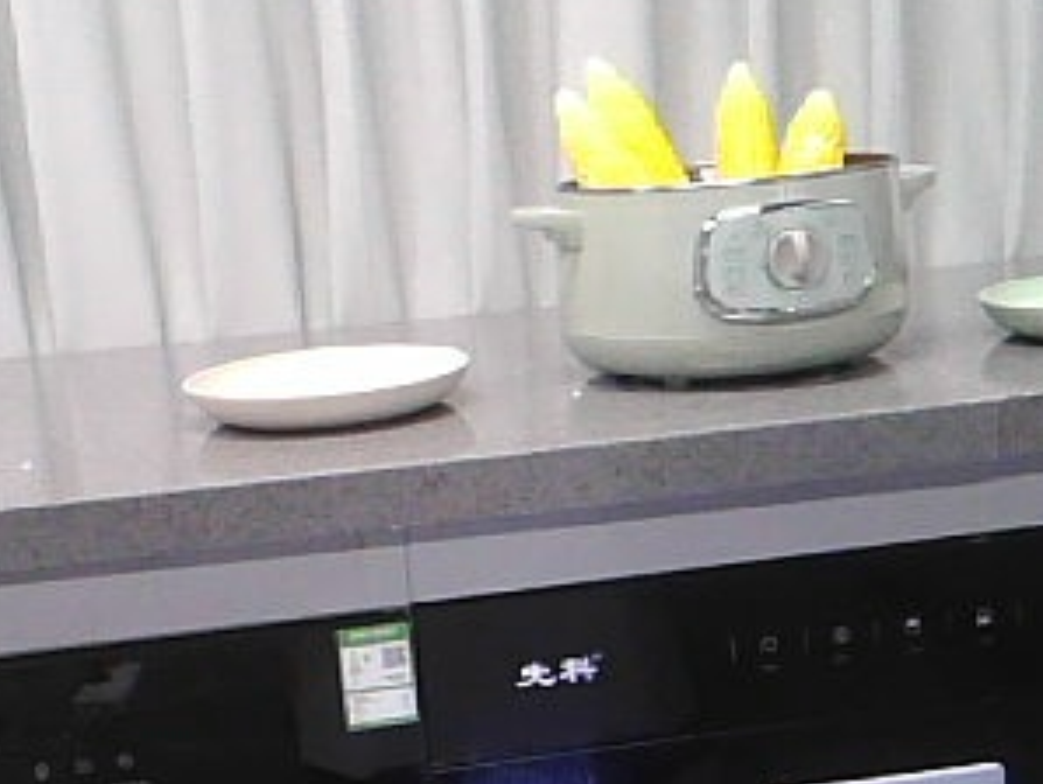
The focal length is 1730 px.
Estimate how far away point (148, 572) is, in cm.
101.3
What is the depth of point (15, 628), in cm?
101.1
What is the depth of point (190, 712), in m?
1.04
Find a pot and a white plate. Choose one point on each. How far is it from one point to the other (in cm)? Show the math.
Pot: at (708, 278), depth: about 110.3 cm
White plate: at (404, 390), depth: about 111.4 cm
Offset in the image plane: about 20.7 cm
Depth offset = 111.4 - 110.3 = 1.1 cm
Total distance = sqrt(offset in the image plane^2 + depth offset^2) = sqrt(20.7^2 + 1.1^2) = 20.7 cm
